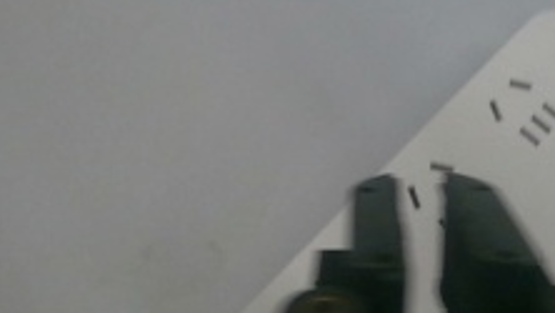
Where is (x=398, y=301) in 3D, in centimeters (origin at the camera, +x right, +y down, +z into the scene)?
(1.7, 2.1, 7.6)

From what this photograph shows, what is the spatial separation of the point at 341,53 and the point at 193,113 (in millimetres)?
64

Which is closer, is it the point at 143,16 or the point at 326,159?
the point at 326,159

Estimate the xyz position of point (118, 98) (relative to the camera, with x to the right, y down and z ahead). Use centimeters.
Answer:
(-6.2, -2.2, 22.8)

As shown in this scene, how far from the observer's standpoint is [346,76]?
22.2 centimetres

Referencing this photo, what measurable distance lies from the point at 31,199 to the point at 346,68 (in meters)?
0.13

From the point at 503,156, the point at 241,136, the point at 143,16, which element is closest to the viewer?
the point at 503,156

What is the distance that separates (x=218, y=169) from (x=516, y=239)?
5.86 inches

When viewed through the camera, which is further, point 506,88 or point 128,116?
point 128,116

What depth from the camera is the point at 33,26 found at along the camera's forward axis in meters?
0.24

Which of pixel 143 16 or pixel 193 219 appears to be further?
pixel 143 16

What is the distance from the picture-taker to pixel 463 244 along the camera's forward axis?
77mm

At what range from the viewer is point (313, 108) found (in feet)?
0.72

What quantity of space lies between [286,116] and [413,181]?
0.07 m

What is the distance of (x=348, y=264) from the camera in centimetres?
7.9

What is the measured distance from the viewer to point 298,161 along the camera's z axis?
0.691ft

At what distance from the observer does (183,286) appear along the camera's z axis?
0.20 meters

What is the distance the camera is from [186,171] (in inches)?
8.42

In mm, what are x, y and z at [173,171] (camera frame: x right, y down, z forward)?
(-38, 6, 214)

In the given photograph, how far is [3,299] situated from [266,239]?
93mm

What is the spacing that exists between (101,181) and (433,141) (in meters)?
0.12

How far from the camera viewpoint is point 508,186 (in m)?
0.17

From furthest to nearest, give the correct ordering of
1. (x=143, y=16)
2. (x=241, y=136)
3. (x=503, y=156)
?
1. (x=143, y=16)
2. (x=241, y=136)
3. (x=503, y=156)
